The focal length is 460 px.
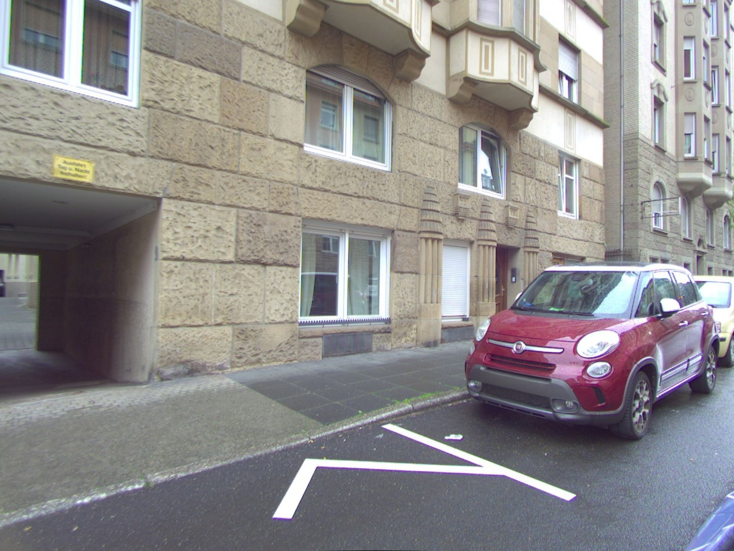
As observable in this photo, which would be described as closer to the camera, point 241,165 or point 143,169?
point 143,169

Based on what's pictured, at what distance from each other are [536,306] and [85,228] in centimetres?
913

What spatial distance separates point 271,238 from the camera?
685 centimetres

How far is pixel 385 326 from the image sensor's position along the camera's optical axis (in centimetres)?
832

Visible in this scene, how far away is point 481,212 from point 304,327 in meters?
5.06

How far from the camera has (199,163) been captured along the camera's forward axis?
620 cm

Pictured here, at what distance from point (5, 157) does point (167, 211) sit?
1.68 metres

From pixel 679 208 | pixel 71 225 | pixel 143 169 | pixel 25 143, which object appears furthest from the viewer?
pixel 679 208

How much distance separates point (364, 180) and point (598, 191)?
941cm

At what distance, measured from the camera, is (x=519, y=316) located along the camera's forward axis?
486cm

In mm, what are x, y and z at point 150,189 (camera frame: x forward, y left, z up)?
(5801, 2731, 1045)

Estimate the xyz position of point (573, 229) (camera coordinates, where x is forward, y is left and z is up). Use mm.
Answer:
(12994, -5958, 1261)

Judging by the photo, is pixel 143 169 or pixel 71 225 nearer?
pixel 143 169

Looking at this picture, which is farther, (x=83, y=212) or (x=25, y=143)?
(x=83, y=212)

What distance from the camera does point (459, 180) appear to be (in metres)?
10.4

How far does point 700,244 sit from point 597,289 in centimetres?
1810

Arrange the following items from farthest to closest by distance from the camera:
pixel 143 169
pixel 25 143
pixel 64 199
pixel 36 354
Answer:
1. pixel 36 354
2. pixel 64 199
3. pixel 143 169
4. pixel 25 143

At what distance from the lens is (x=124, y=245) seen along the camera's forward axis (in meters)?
7.47

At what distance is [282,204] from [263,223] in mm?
435

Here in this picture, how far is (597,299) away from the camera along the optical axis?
607 cm

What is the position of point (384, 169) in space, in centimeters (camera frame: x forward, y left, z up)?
(832, -32, 187)

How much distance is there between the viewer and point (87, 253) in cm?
1019

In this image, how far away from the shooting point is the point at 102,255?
8.92 metres
